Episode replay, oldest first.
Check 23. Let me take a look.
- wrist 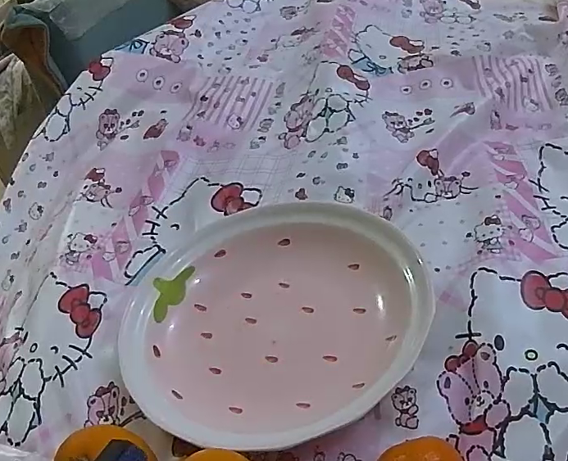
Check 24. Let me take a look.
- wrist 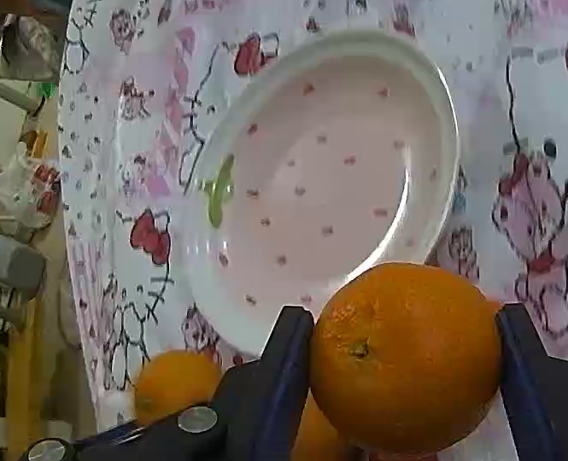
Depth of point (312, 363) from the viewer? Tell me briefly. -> About 11.2 centimeters.
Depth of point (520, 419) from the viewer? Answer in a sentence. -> It's about 8.3 centimeters away.
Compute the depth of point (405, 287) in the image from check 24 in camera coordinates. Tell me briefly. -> Close to 10.8 centimeters.
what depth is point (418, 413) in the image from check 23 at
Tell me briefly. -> About 24.8 centimeters.
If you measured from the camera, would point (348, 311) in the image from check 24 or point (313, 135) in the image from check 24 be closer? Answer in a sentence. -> Point (348, 311) in the image from check 24 is closer to the camera.
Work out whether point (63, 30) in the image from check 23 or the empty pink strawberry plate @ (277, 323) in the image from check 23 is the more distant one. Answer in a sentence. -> That would be point (63, 30) in the image from check 23.
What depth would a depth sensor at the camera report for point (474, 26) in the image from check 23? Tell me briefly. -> 63.7 centimeters, roughly.
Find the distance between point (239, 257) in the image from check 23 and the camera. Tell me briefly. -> Approximately 37.5 centimeters.
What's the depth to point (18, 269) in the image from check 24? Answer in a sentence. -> It's about 182.9 centimeters away.
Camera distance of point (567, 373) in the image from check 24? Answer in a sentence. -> I'd say 8.1 centimeters.
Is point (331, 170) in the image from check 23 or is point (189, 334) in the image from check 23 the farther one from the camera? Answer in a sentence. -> Point (331, 170) in the image from check 23 is further.
